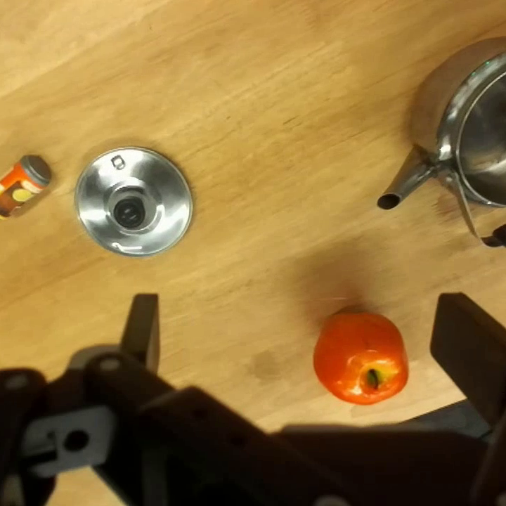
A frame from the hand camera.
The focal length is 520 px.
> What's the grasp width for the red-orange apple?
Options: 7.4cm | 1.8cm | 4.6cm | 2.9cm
7.4cm
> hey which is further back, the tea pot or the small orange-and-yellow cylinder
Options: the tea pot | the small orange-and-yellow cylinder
the small orange-and-yellow cylinder
